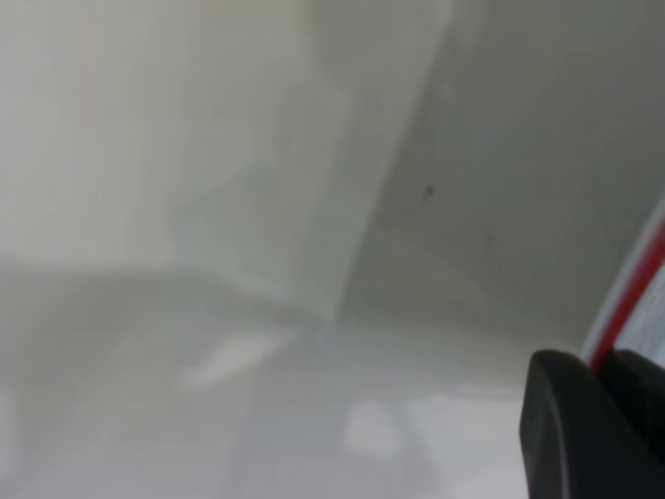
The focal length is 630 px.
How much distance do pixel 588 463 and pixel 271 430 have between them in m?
0.124

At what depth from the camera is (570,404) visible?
105mm

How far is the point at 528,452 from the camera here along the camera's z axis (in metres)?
0.124

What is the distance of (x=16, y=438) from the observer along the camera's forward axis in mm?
179

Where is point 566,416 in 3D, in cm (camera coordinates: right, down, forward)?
(3.6, 2.5, 10.1)

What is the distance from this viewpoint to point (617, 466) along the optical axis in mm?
88

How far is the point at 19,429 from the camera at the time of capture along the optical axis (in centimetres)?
17.9

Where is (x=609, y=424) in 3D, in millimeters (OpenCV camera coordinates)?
(42, 26, 99)

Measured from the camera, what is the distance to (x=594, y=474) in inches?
3.40

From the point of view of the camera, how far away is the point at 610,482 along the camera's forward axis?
84mm

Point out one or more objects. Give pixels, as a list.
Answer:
- red strip (634, 300)

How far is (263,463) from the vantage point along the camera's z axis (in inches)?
7.99
